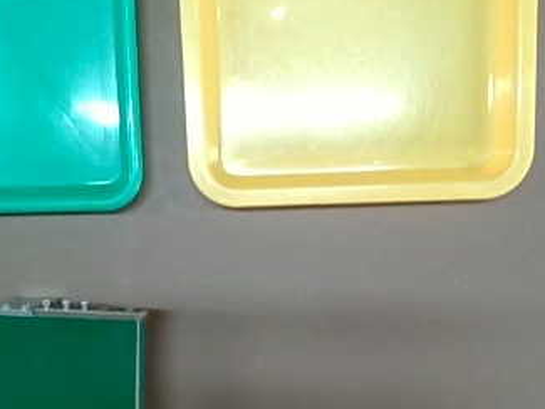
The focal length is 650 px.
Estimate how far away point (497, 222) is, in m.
0.526
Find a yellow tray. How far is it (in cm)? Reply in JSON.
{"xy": [359, 19], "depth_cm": 50.7}
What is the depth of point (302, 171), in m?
0.526
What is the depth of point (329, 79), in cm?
51.5
